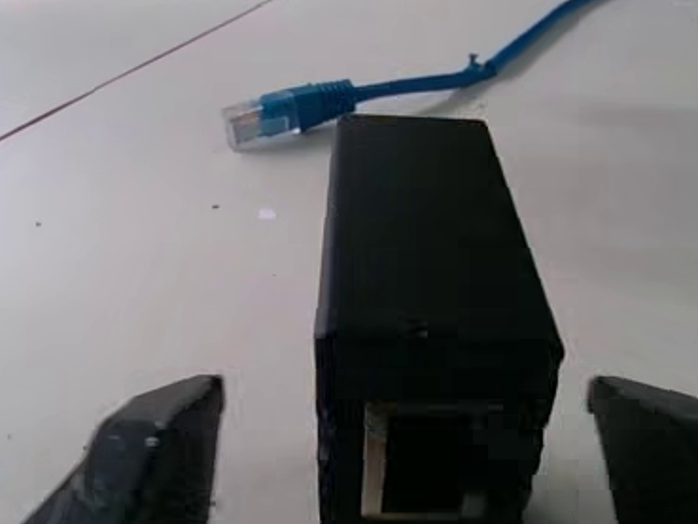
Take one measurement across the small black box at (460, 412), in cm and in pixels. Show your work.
Real span ≈ 2.4 cm
Edges: (316, 412), (551, 412)
Span in pixels = 551 - 316 = 235 px
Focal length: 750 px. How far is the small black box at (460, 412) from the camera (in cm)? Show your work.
Distance = focal length · real span / span in pixels = 750 · 2.4 / 235 = 7.7 cm
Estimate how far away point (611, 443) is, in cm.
9.7
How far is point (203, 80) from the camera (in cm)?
27.7
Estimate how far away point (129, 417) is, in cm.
8.2
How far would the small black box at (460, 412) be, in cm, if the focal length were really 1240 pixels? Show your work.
Distance = focal length · real span / span in pixels = 1240 · 2.4 / 235 = 12.7 cm
